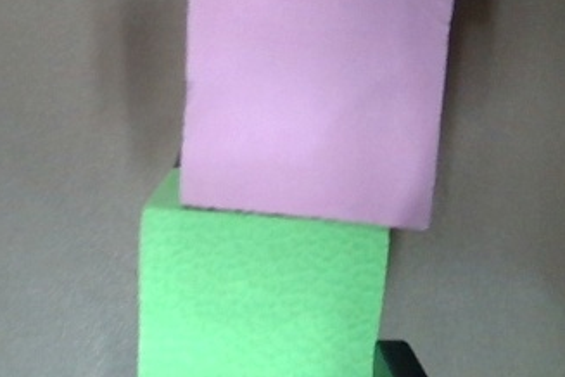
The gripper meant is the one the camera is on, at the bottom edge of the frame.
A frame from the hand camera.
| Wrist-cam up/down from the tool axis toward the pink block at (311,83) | up |
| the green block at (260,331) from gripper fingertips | 0.9 inches |
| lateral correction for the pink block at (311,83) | 1.3 inches right |
